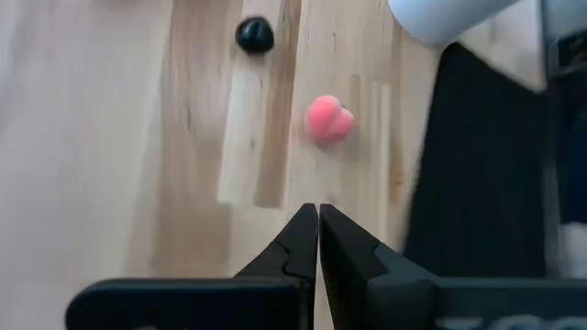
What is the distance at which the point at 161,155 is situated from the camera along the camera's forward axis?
0.170 meters

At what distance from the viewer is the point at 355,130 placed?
22.9cm

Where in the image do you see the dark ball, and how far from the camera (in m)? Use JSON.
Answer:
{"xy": [255, 34], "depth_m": 0.186}

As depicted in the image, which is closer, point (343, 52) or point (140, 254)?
point (140, 254)

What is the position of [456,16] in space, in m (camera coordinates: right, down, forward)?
(0.130, -0.122, 0.237)

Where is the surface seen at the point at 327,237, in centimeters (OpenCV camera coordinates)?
(0.9, 2.0, 8.6)

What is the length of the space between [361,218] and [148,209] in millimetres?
144

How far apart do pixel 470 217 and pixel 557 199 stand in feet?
0.399

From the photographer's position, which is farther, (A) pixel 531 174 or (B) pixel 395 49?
(A) pixel 531 174

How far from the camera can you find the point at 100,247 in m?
0.152

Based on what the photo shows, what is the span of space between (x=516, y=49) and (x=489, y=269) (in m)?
0.252

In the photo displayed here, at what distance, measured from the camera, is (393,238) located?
23.1 cm

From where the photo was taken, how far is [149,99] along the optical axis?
172 mm

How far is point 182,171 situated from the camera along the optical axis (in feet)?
0.570

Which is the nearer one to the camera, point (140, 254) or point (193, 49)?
point (140, 254)

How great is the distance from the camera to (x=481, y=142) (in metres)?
0.281

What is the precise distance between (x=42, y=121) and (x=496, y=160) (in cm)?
34.7

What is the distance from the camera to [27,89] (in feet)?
0.487
